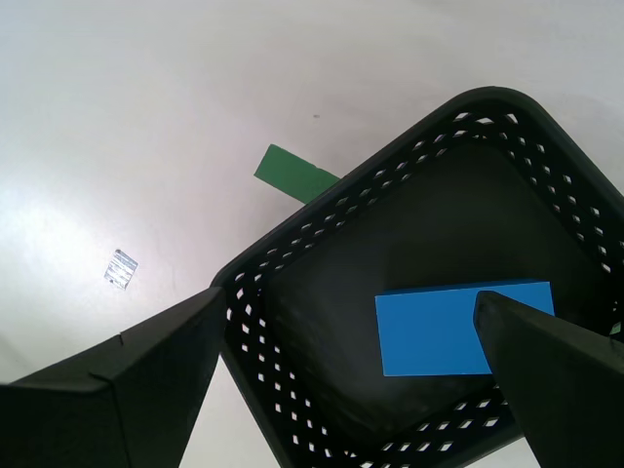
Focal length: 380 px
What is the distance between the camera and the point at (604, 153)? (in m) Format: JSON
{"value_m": 0.204}
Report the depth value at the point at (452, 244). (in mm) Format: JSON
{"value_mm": 221}
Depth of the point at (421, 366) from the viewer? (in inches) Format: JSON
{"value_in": 7.3}
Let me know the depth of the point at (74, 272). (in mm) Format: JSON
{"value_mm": 290}
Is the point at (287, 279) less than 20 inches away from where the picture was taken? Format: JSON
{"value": true}
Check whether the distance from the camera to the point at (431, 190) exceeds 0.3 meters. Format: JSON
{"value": false}
